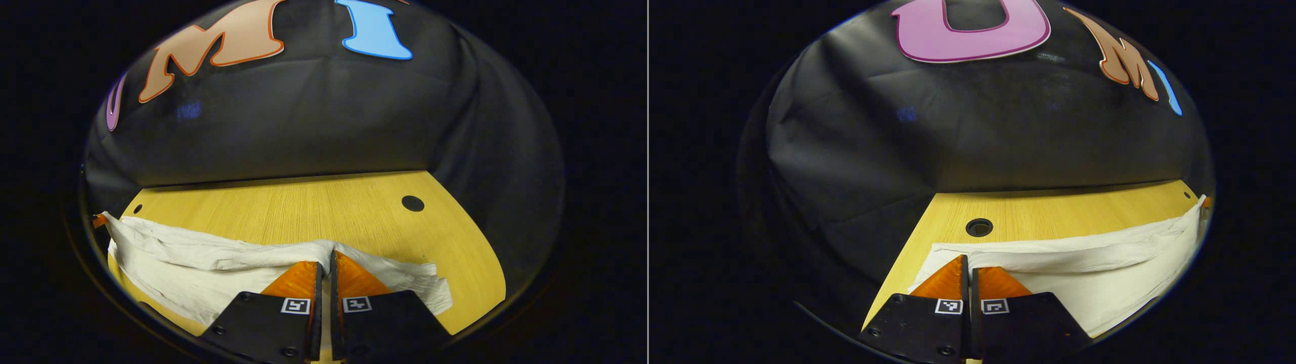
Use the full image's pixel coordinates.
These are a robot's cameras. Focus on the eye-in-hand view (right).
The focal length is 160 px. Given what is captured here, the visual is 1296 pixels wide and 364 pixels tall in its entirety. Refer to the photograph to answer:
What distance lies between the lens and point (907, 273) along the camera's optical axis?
23.2 cm

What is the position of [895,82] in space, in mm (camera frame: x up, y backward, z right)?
(219, -223, -145)

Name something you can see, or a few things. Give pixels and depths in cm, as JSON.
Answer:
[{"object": "wooden table", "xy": [1054, 207], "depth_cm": 34.1}]

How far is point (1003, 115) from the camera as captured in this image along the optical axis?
26.2 cm

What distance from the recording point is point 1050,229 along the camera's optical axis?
0.29 metres

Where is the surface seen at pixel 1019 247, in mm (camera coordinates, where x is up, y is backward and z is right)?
(-122, -247, 80)

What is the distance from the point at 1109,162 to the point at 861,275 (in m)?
0.90

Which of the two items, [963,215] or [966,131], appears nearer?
[966,131]

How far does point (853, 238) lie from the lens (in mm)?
377

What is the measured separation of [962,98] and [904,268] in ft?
1.19

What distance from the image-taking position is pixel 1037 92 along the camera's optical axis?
0.726ft

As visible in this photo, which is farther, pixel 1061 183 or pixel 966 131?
pixel 1061 183

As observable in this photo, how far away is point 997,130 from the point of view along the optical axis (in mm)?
284

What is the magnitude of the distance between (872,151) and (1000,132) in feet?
0.94

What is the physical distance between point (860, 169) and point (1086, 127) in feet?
1.69

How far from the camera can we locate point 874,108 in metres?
0.26

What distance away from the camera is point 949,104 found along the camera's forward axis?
256mm

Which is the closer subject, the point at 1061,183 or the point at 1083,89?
the point at 1083,89
